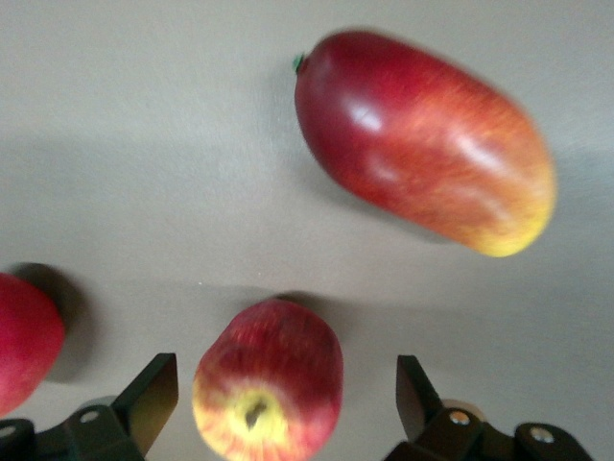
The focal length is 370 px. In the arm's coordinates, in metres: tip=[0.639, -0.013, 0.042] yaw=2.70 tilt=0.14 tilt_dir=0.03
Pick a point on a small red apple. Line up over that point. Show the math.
Small red apple: at (269, 378)
Where the gripper would land: (286, 375)
Error right in the image ~ -0.003 m
Error up in the image ~ 0.007 m
Image right, in the arm's axes = (cos(yaw), sin(yaw)) = (cos(2.70), sin(2.70)) = (-0.904, 0.427)
Image up, in the arm's axes = (-sin(yaw), cos(yaw)) = (-0.427, -0.904)
Move = error right * image right + error up * image up = -0.003 * (-0.904, 0.427) + 0.007 * (-0.427, -0.904) = (0.000, -0.008) m
Goal = tip + move = (0.639, -0.013) + (0.000, -0.008) = (0.639, -0.021) m
Distance to move = sqrt(0.000**2 + (-0.008)**2) = 0.008 m
Lined up already (within 0.02 m)? 0.008 < 0.02, so yes
